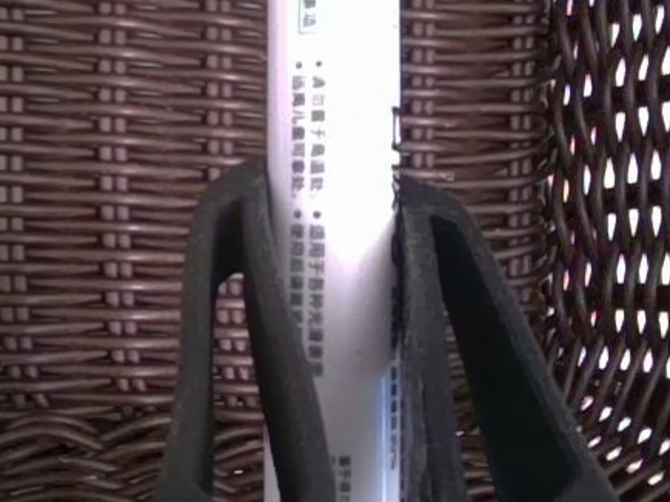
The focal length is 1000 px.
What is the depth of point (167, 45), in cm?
21.4
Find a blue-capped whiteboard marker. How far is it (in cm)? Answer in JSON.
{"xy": [336, 207], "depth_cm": 15.3}
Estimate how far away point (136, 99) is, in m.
0.212
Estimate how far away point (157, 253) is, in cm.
21.2
